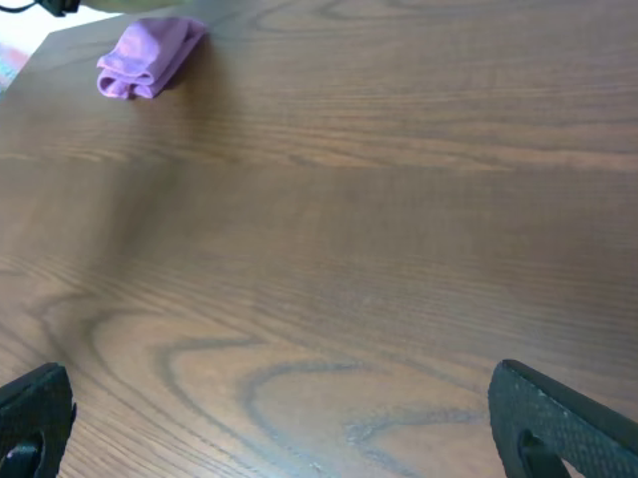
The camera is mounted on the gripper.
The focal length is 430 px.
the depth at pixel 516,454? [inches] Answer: ~3 inches
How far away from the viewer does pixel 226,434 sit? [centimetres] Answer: ~33 centimetres
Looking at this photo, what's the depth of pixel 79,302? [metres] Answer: ~0.45 metres
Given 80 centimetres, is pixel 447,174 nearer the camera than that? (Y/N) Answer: Y
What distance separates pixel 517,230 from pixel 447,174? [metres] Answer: ~0.07 metres
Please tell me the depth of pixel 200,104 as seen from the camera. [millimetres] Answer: ~552 millimetres
